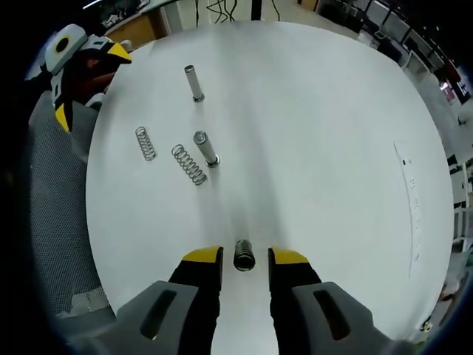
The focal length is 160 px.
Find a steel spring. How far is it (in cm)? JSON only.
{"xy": [244, 259], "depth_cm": 10.0}
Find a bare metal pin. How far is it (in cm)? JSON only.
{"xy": [197, 95], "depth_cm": 18.3}
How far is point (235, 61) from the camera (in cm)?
21.5
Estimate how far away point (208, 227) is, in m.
0.159
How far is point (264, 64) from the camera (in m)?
0.214
